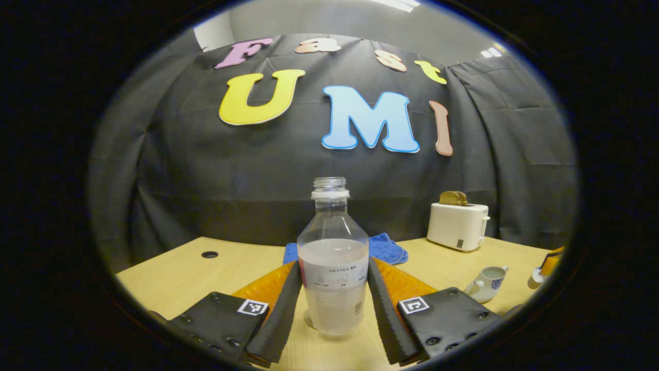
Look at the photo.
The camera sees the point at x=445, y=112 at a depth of 60.9 centimetres.
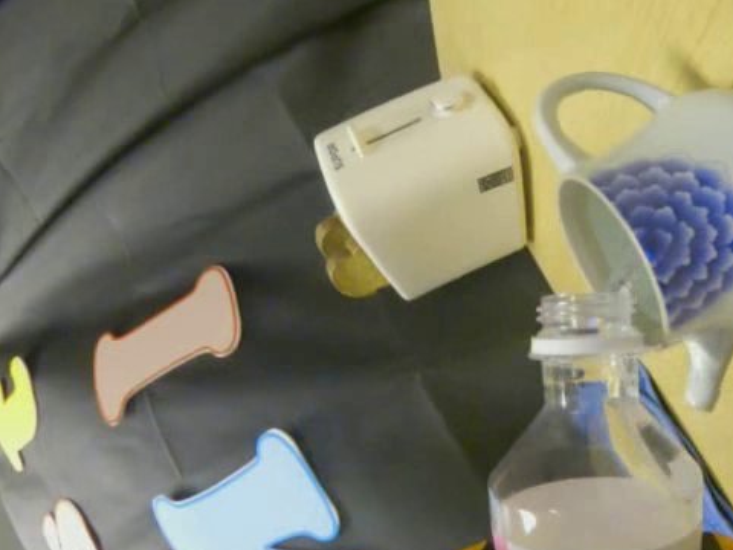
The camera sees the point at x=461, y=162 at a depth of 36.9 centimetres.
